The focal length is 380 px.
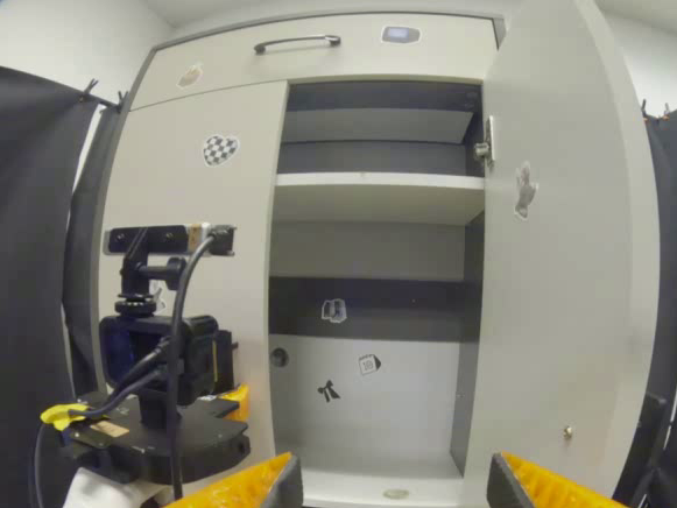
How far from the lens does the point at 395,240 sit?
0.704m

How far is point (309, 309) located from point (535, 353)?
1.857 feet

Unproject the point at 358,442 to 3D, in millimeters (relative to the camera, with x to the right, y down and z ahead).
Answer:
(32, 448, 697)

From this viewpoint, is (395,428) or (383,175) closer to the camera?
(383,175)

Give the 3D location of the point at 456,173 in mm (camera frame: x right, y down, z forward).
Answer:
(215, -180, 669)

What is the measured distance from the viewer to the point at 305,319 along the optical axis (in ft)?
2.430

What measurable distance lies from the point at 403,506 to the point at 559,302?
0.377 m

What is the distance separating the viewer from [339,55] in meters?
0.428

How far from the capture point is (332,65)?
0.426 metres

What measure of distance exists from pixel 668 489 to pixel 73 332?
1.911 meters

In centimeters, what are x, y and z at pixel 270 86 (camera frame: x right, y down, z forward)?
(-9.3, -24.6, 43.3)

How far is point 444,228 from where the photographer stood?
0.685 metres

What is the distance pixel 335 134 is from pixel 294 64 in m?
0.220

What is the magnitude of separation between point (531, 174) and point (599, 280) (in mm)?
129

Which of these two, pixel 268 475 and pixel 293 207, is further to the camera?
pixel 293 207

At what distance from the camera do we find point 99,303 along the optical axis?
1.356 ft

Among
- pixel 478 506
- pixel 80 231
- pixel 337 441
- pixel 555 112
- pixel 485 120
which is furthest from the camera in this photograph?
pixel 80 231

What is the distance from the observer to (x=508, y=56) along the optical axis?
276mm

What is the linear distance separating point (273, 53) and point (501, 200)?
14.89 inches

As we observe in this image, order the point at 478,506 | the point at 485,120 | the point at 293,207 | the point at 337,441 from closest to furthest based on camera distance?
the point at 478,506 < the point at 485,120 < the point at 293,207 < the point at 337,441

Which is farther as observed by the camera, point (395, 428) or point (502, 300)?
point (395, 428)

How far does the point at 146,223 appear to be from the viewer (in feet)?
1.398

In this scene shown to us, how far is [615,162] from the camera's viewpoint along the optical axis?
126 mm
